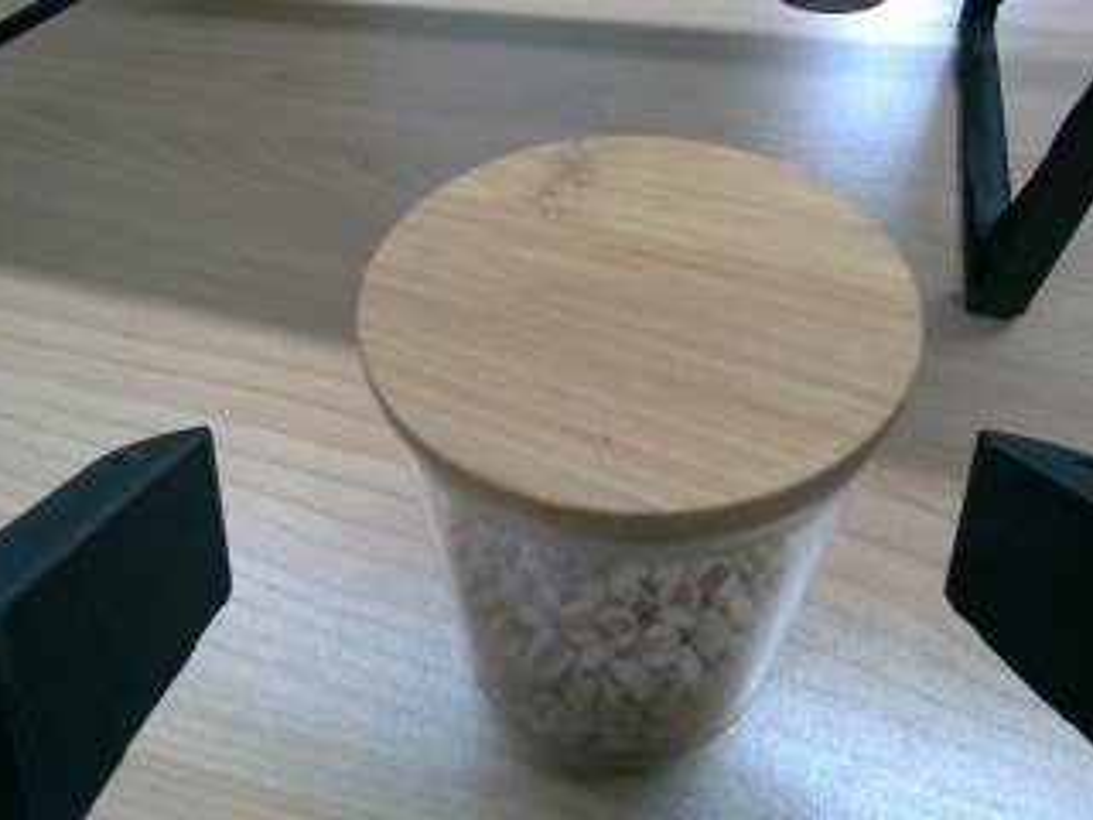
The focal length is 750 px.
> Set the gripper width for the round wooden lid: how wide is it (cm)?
7.7 cm
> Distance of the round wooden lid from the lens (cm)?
10.6 cm
